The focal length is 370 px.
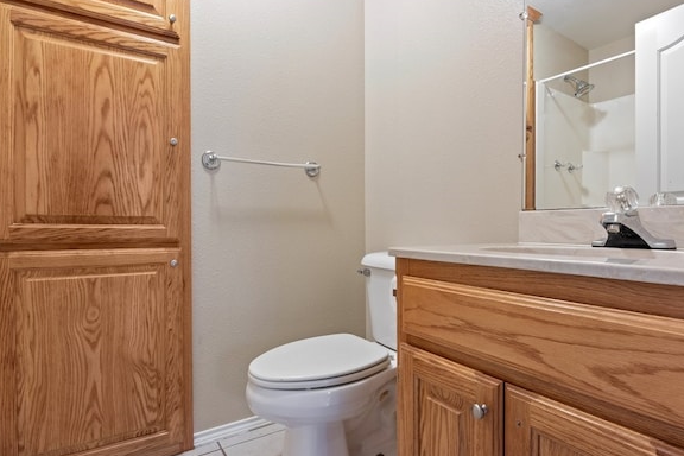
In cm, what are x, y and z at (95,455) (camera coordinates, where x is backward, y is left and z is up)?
(-122, 82, -75)

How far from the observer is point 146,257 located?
1.31 meters

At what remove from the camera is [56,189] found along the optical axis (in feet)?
3.89

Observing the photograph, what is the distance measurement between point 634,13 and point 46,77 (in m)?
1.69

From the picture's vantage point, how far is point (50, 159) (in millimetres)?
1176

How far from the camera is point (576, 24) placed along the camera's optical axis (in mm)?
1088

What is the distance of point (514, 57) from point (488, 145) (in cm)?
28

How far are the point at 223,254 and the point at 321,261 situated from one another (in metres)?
0.44

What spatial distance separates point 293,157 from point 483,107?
31.4 inches

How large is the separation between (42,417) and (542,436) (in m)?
1.40

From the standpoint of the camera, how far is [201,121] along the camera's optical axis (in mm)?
1435

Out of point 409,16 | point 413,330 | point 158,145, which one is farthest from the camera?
point 409,16

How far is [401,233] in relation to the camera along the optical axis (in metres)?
1.62

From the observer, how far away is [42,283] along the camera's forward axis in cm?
116

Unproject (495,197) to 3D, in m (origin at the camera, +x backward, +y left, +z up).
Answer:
(-1.25, -0.52, 0.10)

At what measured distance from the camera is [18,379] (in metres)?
1.12

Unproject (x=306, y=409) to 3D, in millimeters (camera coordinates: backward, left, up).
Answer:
(-1015, 97, -502)

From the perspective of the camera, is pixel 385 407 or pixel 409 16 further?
pixel 409 16

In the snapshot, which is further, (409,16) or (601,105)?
(409,16)

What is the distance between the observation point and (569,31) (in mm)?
1107

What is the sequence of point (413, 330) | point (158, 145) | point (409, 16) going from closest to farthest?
point (413, 330) → point (158, 145) → point (409, 16)

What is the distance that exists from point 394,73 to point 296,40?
0.46 meters

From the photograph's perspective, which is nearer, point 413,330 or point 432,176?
point 413,330
